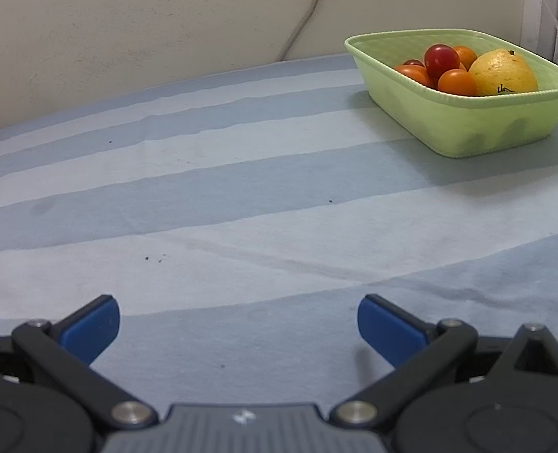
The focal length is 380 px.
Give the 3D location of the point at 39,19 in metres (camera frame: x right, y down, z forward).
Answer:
(-0.293, -0.259, 0.353)

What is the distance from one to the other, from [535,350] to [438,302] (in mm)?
91

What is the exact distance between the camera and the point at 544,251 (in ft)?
0.574

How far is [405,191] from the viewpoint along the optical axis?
224 millimetres

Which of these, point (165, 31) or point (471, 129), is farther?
point (165, 31)

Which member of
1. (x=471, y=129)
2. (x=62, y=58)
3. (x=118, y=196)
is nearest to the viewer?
(x=471, y=129)

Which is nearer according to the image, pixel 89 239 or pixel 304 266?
pixel 304 266

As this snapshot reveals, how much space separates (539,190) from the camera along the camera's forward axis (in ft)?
0.692

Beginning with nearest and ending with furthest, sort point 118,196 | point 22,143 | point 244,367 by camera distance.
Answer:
point 244,367
point 118,196
point 22,143

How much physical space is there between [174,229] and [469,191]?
7.20 inches

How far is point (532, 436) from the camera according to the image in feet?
0.151

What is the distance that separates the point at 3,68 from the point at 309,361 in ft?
1.690

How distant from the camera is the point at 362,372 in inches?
5.68

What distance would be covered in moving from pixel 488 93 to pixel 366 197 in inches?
5.35

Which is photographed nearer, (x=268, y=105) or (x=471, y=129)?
(x=471, y=129)

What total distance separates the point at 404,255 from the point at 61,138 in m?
0.352

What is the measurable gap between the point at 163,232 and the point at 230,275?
2.24 inches

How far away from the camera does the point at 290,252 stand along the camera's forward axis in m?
0.197

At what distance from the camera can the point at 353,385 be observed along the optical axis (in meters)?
0.141

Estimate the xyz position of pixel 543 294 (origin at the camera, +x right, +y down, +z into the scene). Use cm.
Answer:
(13.4, 3.5, 15.5)

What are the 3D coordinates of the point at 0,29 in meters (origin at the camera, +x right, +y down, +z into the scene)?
(-0.353, -0.254, 0.343)

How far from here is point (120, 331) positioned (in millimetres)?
167

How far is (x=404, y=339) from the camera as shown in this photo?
0.367 feet
